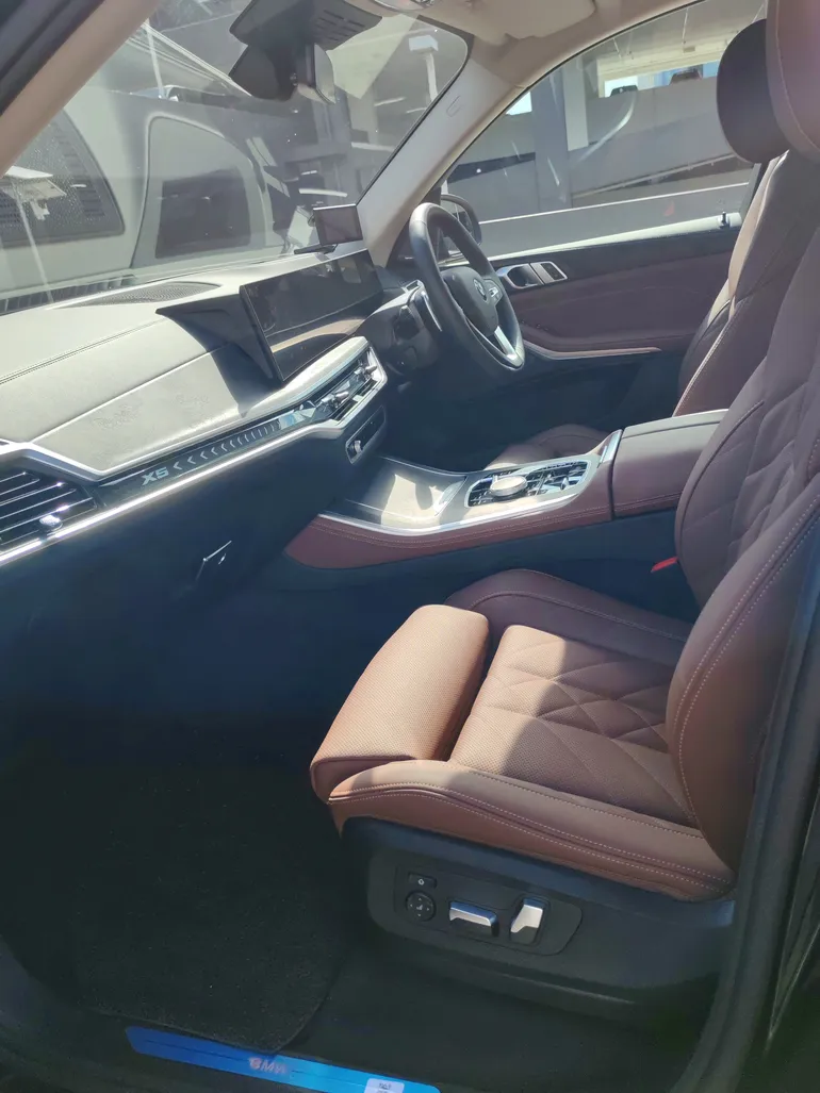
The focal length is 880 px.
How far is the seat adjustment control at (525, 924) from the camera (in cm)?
94.7
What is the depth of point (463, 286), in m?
1.72
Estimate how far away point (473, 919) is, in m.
0.95
